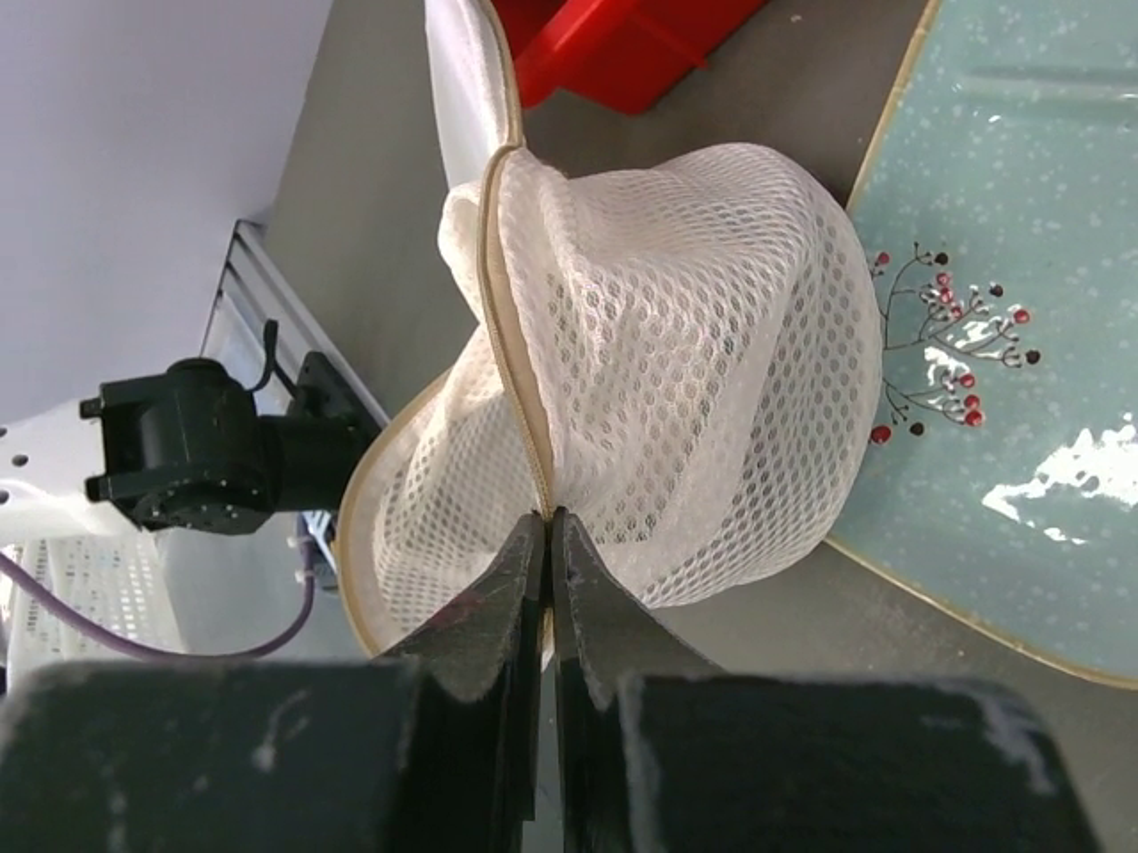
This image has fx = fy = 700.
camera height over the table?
Roughly 249 mm
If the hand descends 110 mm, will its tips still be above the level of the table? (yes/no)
Yes
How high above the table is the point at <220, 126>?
Roughly 39 mm
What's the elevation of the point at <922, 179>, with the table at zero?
Roughly 16 mm
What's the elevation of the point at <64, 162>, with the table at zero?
Roughly 138 mm
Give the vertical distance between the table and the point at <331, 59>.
Roughly 0 mm
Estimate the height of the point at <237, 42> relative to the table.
Roughly 44 mm
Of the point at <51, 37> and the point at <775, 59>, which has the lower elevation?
The point at <775, 59>
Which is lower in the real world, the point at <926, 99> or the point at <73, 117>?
The point at <926, 99>
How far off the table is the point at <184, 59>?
Roughly 76 mm
